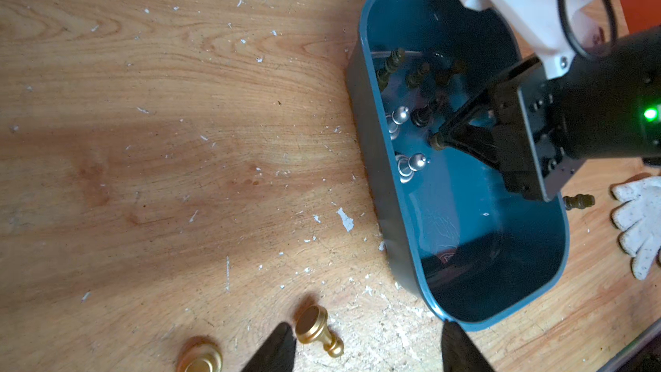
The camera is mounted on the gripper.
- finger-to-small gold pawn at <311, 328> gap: 9.8 cm
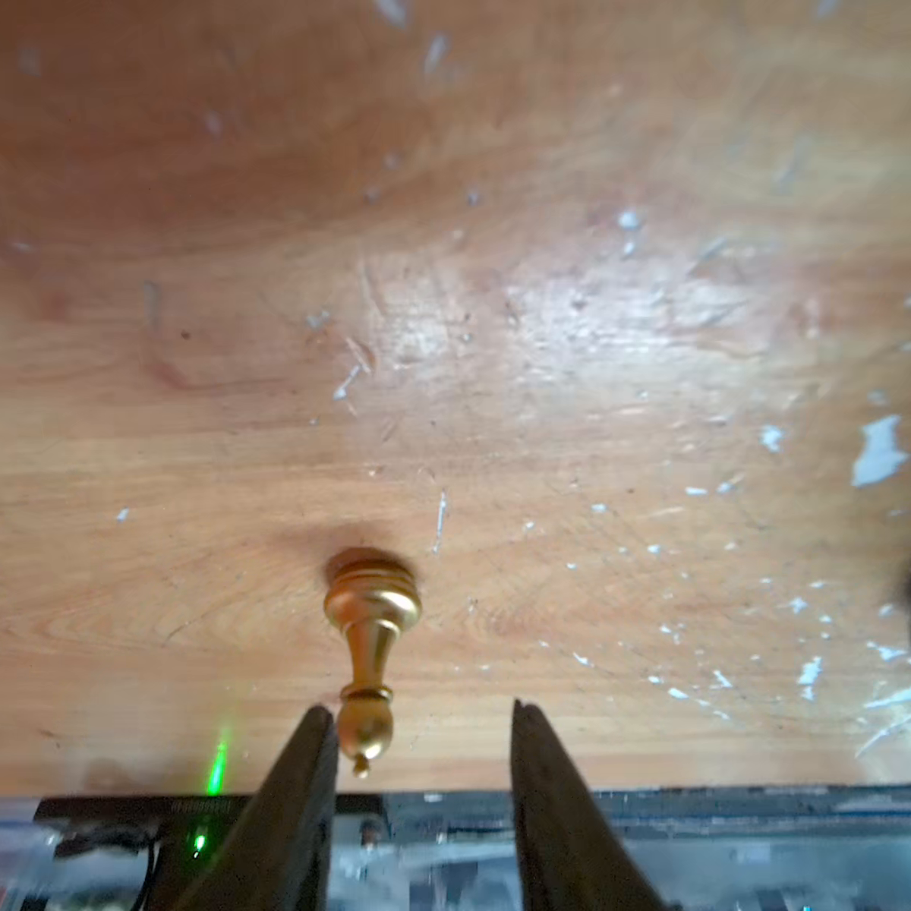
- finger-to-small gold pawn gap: 4.1 cm
